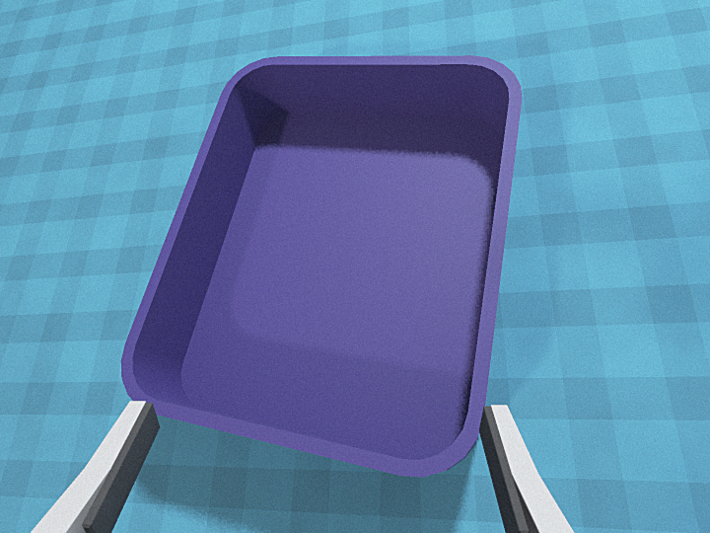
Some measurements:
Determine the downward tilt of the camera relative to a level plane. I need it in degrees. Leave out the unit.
64

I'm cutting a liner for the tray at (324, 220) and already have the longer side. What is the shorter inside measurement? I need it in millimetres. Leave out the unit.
184

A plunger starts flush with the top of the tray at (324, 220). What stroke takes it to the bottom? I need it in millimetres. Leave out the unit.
49

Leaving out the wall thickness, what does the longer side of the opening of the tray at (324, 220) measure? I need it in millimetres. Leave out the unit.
229

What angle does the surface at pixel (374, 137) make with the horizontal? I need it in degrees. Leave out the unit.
0

